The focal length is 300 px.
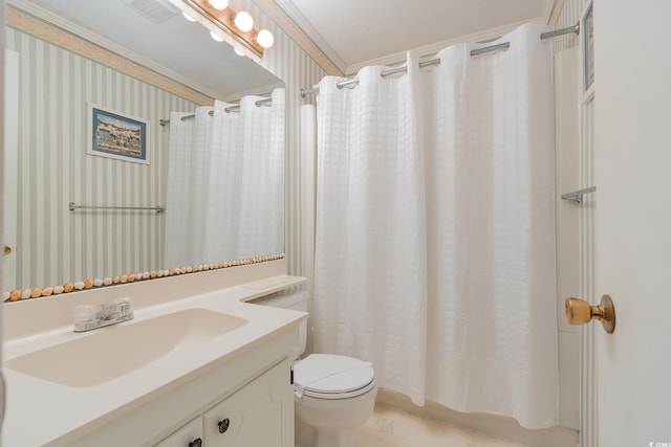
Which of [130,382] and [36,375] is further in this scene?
[36,375]

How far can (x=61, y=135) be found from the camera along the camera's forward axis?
0.89 metres

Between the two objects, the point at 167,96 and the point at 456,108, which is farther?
the point at 456,108

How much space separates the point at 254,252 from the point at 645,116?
151 cm

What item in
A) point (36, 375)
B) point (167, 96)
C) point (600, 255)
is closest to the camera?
point (600, 255)

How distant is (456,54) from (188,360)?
1.80 meters

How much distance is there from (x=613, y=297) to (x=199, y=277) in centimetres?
130

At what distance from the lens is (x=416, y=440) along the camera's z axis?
1.60 m

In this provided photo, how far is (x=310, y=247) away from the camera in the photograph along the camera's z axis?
2.01m

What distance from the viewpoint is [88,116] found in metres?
0.95

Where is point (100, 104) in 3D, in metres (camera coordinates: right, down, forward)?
(-0.75, -0.38, 0.97)

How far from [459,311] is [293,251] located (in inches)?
40.5

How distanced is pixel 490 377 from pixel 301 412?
96cm

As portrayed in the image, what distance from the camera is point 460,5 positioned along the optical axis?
5.88 feet

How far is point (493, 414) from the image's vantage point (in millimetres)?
1548

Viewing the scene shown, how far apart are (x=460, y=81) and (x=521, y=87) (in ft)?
0.94

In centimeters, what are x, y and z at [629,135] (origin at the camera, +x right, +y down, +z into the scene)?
(44, -13, 46)

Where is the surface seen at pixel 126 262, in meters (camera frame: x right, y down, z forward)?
(-0.72, 0.13, 1.05)

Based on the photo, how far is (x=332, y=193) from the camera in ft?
6.23

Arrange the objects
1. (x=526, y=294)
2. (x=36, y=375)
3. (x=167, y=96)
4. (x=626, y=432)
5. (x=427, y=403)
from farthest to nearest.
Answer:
(x=427, y=403) > (x=526, y=294) > (x=167, y=96) > (x=36, y=375) > (x=626, y=432)

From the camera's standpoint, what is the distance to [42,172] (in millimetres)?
861

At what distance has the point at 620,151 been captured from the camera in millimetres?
488

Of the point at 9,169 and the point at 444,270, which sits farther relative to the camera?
the point at 444,270
